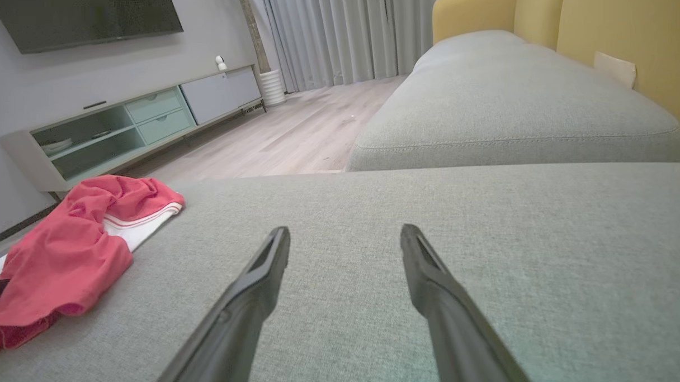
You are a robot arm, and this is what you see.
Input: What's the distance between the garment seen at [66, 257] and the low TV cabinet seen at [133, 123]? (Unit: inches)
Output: approximately 78.9 inches
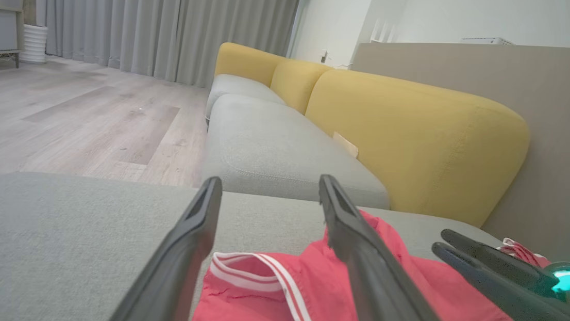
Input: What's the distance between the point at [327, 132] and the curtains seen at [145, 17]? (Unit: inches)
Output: approximately 119.6 inches
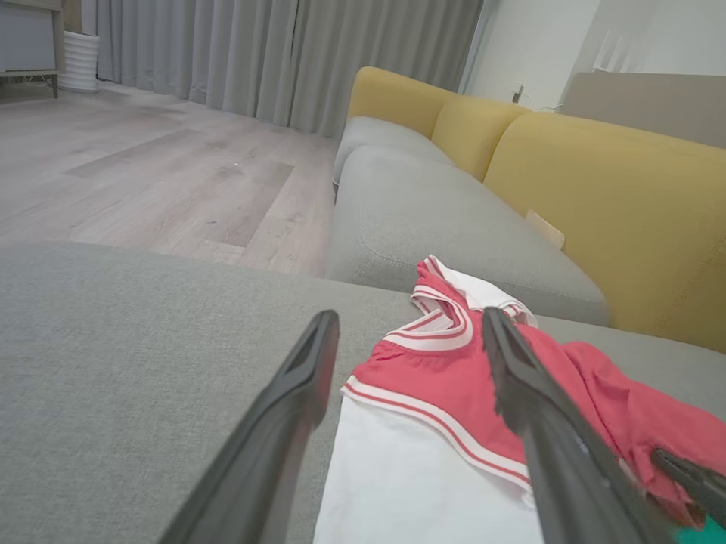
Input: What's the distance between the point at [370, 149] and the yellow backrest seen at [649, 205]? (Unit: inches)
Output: approximately 38.6 inches
